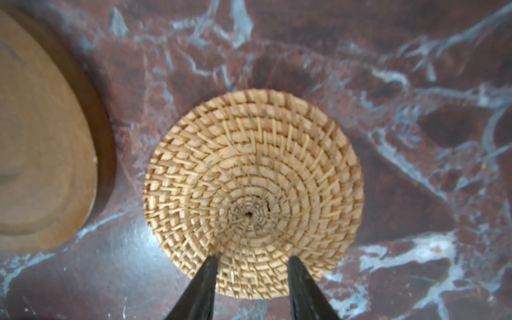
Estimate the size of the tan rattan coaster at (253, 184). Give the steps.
Real span ~ 10.1 cm
Opposite edges: (170, 259), (340, 130)
Apparent span = sqrt((340 - 170)**2 + (259 - 130)**2) = 213 px
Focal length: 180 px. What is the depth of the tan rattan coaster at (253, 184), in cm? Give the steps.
Distance from the camera = focal length * real span / apparent span = 180 * 10.1 / 213 = 8.5 cm
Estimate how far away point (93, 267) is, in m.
0.11
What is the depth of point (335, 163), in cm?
7.6
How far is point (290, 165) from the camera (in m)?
0.08
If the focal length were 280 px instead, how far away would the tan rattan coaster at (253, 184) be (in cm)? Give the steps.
Distance from the camera = focal length * real span / apparent span = 280 * 10.1 / 213 = 13.3 cm
